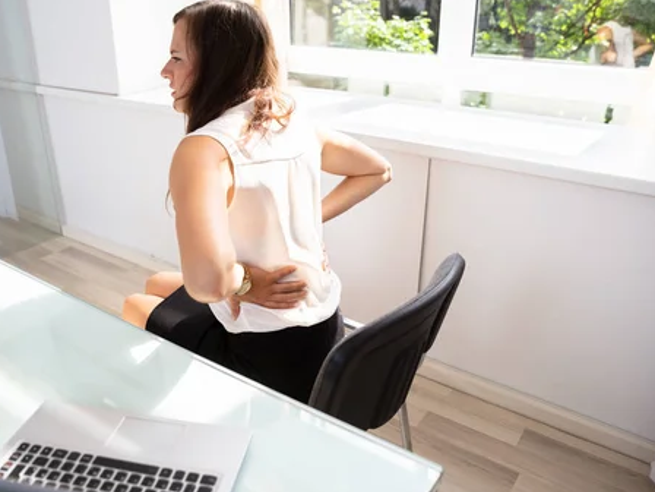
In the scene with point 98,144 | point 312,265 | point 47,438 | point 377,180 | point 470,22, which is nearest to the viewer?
point 47,438

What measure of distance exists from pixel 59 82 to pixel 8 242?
849 millimetres

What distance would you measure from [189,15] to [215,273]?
1.68 feet

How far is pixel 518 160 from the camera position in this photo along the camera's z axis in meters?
1.62

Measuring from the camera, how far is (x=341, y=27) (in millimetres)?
2578

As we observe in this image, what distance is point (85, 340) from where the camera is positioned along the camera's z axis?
3.31 feet

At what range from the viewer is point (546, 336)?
178cm

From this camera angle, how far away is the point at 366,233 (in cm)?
200

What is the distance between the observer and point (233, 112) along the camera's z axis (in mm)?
1128

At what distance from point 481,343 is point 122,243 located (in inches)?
67.6

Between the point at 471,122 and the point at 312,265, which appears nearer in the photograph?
the point at 312,265

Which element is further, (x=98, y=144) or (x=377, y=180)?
(x=98, y=144)

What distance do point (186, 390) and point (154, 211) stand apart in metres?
1.85

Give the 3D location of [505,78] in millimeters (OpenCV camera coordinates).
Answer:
(618, -585, 2211)

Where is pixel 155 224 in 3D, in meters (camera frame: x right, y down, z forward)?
(-0.74, -0.09, 2.64)

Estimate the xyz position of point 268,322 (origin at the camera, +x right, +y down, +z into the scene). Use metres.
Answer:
(-0.12, 0.15, 1.20)

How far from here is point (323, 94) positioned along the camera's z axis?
2502mm

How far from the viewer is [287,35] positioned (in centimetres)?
267

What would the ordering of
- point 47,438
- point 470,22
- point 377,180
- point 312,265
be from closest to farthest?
1. point 47,438
2. point 312,265
3. point 377,180
4. point 470,22

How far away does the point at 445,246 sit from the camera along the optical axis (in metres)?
1.86

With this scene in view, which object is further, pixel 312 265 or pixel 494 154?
pixel 494 154

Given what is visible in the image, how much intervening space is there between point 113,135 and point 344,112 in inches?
41.6

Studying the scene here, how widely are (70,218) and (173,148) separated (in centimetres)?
93
